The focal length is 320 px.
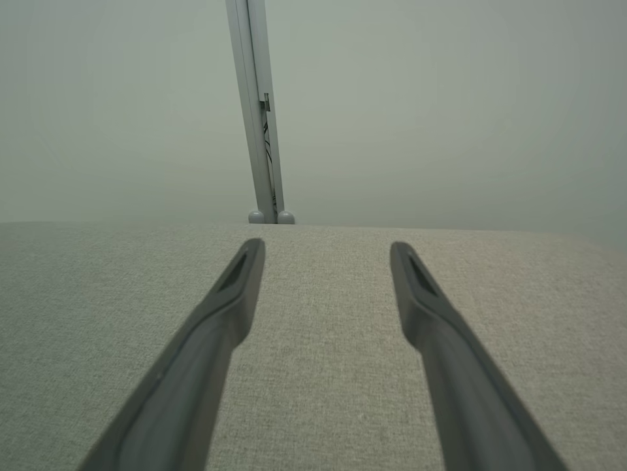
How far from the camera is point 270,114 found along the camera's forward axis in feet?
2.091

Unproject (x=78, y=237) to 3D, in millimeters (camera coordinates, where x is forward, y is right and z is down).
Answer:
(451, -328, 3)

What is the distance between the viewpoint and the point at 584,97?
20.71 inches

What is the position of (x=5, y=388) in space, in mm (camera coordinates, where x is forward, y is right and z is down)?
(237, -231, 115)

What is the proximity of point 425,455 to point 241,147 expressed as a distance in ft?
2.065

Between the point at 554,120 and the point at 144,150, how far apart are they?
2.746 ft

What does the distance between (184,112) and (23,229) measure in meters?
0.345

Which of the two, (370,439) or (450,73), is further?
(450,73)

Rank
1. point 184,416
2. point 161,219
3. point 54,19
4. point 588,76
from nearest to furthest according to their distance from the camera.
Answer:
point 184,416
point 588,76
point 54,19
point 161,219

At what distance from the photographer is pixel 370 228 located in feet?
1.451

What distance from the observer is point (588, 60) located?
497mm

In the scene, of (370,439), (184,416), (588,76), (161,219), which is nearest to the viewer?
(184,416)

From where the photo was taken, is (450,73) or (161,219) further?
(161,219)

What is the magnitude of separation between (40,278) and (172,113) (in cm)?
42.8

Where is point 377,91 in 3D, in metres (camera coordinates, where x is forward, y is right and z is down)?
(0.581, 0.119, -0.269)

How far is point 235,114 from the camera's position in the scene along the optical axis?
25.44 inches

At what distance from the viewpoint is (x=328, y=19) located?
534 millimetres

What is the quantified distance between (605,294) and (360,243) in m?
0.259

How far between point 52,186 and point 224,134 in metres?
0.490

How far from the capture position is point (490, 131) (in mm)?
584

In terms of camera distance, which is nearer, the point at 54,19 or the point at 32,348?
the point at 32,348

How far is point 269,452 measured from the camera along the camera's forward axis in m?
0.191

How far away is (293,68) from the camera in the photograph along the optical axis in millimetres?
585
